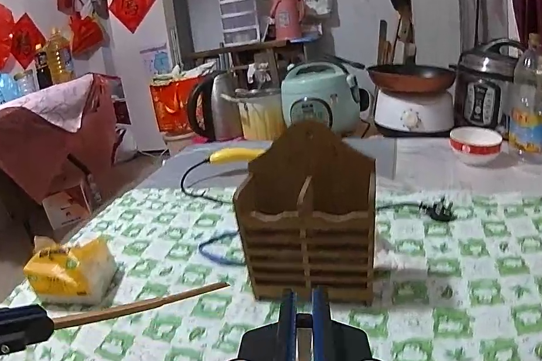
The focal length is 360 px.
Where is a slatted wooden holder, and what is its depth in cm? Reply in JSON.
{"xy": [306, 201], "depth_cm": 36.4}
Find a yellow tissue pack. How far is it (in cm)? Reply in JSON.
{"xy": [62, 272], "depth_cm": 40.1}
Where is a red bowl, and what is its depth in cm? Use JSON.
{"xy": [479, 145], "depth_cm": 67.7}
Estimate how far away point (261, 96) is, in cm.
101.6
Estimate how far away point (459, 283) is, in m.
0.401
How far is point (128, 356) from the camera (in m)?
0.347
